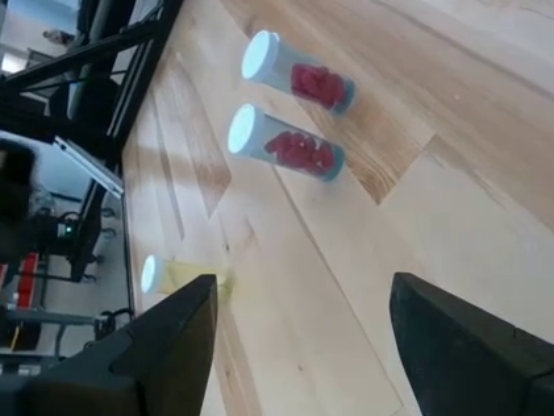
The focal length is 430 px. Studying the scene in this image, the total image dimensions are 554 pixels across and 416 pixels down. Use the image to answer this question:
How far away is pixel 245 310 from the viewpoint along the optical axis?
28.9 centimetres

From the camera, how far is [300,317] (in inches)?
9.32

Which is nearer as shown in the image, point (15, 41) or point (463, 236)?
point (463, 236)

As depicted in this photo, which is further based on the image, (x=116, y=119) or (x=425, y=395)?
(x=116, y=119)

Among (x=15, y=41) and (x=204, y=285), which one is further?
(x=15, y=41)

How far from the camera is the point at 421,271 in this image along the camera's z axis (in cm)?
17.8

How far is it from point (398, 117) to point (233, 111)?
0.665 ft

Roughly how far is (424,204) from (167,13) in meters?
0.59

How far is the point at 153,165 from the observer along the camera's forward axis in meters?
0.57

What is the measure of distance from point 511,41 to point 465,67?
0.064 ft

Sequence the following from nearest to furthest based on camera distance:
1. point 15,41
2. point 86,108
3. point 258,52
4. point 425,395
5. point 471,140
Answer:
point 425,395, point 471,140, point 258,52, point 86,108, point 15,41

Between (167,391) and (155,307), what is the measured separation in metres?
0.02

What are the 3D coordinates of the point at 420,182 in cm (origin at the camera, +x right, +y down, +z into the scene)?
(6.3, -1.1, 19.0)

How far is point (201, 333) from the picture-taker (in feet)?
0.28

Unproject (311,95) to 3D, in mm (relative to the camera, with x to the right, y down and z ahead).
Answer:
(18, -61, 233)

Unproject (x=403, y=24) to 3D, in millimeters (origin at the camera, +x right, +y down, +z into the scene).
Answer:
(64, -94, 222)

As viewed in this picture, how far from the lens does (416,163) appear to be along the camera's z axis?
0.638ft

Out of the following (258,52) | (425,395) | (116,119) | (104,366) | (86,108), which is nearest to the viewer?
(104,366)

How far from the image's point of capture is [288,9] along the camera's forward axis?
0.33 meters

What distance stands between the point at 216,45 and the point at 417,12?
0.29 meters

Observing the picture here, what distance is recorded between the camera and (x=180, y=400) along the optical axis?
75 mm

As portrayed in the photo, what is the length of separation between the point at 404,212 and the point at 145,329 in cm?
14.7

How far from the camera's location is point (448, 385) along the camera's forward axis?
78 millimetres
